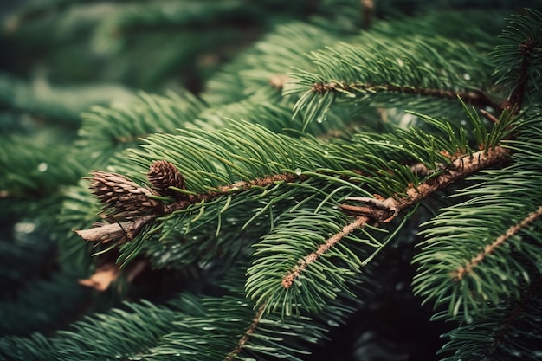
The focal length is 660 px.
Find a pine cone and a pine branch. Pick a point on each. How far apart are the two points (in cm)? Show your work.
Pine cone: pixel (123, 194), depth ~ 31.1 cm
Pine branch: pixel (399, 203), depth ~ 33.2 cm
Difference in the image plane ~ 13.4 cm
Depth difference = 33.2 - 31.1 = 2.1 cm
Straight-line distance = sqrt(difference in the image plane**2 + depth difference**2) = sqrt(13.4**2 + 2.1**2) = 13.6 cm
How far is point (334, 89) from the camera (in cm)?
37.0
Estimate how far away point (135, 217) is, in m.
0.318
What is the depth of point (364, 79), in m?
0.374
